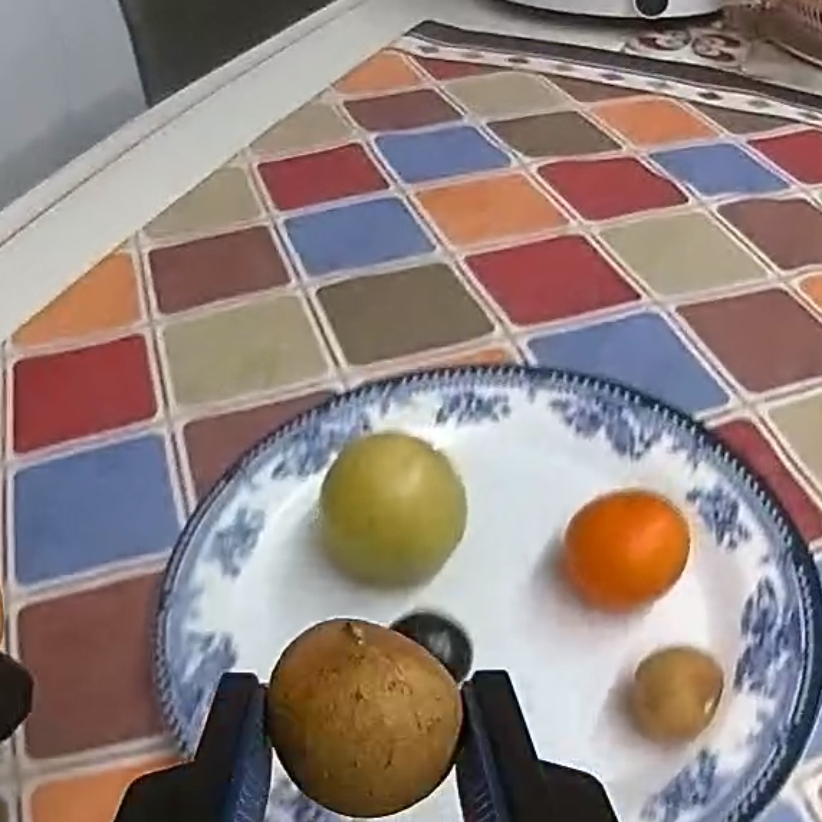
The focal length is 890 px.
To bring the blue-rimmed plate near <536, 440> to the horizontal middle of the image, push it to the left.
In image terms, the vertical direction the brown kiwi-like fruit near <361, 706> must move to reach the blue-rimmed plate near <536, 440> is up.
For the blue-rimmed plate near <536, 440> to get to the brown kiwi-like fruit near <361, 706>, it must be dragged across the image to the left.
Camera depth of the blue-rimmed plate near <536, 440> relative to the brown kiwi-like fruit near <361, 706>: farther.
